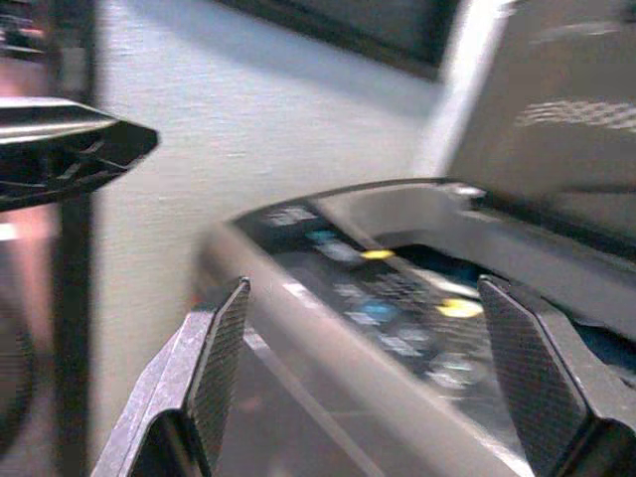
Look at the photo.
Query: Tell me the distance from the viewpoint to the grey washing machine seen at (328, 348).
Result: 0.27 m
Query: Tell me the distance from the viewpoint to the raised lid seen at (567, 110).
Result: 0.51 m
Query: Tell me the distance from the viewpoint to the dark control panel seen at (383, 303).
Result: 0.31 m
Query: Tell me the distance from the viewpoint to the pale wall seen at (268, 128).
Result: 0.57 m
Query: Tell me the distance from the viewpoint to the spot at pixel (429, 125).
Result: 0.80 m
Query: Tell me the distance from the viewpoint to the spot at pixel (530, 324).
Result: 0.08 m
